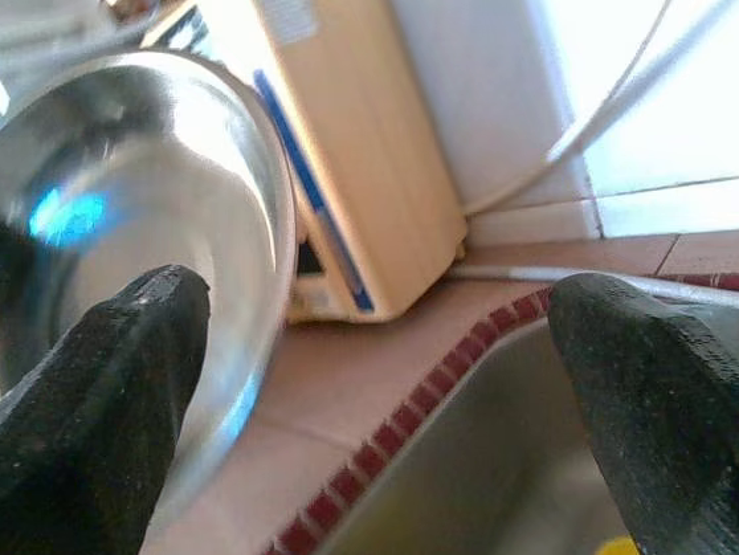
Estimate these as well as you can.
Please compute the straight-line distance between the spot at 694,428 and the spot at 527,302.
Options: 347mm | 540mm | 841mm | 1310mm
-> 347mm
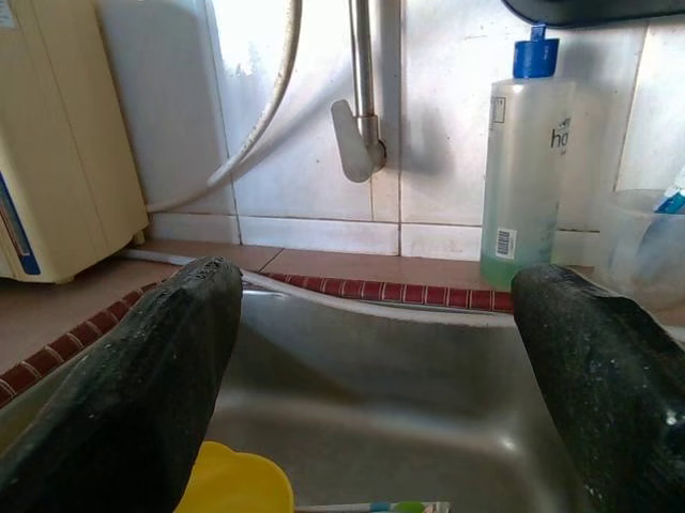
Please compute the straight-line distance between the spot at 453,213 and the spot at 422,375.
Options: 166mm | 52mm | 296mm | 93mm
-> 166mm
